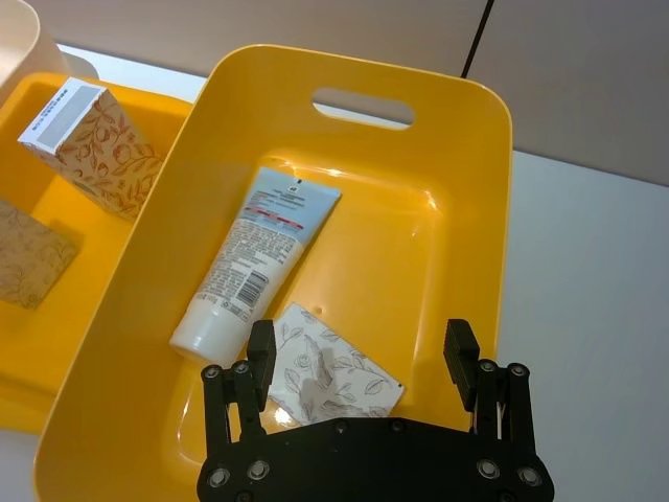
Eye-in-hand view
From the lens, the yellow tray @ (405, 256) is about 34.7 centimetres away.
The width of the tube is 5.5 centimetres.
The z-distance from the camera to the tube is 34.0 centimetres.
